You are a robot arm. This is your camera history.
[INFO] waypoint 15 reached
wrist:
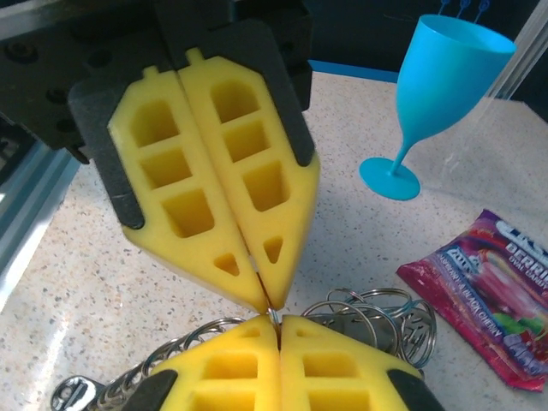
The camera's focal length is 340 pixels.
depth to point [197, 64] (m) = 0.085
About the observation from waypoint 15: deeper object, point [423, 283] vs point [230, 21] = point [423, 283]
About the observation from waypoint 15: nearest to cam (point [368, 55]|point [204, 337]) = point [204, 337]
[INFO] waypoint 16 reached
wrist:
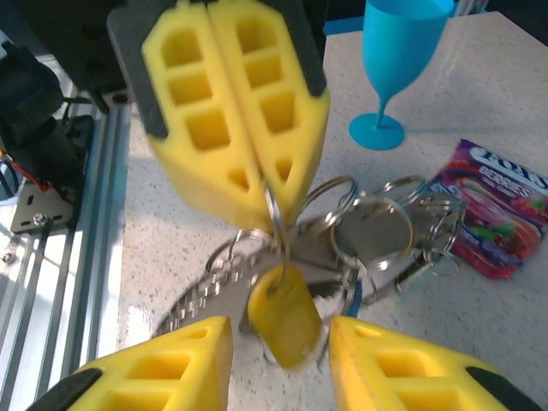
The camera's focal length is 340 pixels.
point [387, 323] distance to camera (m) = 0.305
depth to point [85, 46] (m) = 0.108
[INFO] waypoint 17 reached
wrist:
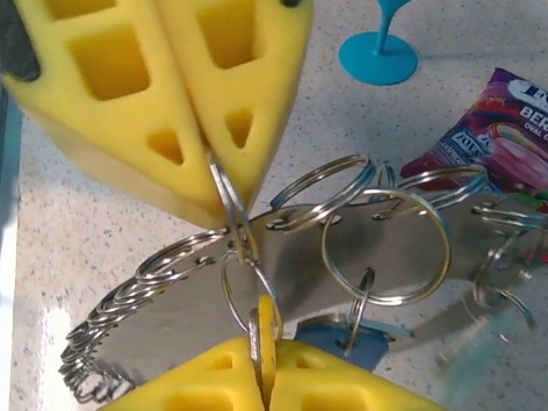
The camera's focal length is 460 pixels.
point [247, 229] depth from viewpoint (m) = 0.077
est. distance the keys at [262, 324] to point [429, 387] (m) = 0.242
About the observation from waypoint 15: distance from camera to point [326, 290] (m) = 0.277
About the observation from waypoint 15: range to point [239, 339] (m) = 0.076
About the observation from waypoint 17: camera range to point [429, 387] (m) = 0.283
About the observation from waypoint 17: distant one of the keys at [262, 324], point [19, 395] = point [19, 395]
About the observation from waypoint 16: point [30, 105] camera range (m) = 0.334
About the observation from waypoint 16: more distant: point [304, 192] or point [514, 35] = point [514, 35]
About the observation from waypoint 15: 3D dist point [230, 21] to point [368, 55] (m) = 0.636
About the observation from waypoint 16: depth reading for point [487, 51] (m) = 0.571
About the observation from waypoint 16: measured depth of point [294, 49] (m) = 0.093
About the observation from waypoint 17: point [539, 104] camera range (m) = 0.364
